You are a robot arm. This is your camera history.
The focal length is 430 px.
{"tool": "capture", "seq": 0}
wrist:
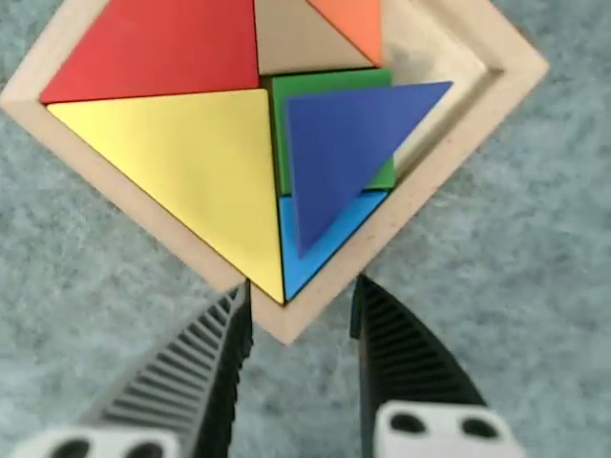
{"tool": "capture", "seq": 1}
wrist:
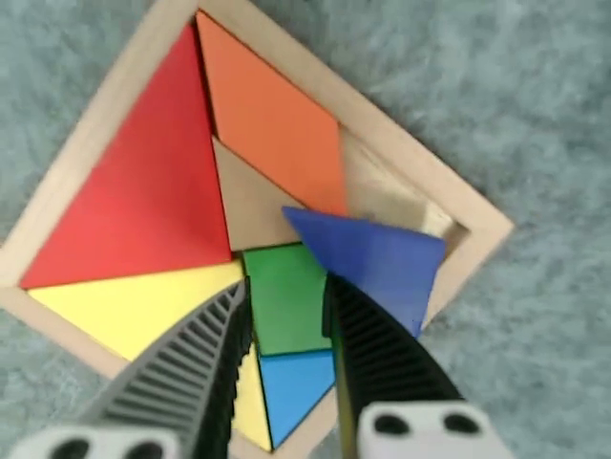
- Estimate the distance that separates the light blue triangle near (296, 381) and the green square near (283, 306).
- 2.7 cm
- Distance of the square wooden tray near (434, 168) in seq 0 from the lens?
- 12.5 cm
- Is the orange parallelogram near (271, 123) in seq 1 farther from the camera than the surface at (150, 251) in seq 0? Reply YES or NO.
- NO
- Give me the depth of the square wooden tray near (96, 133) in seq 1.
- 11.4 cm
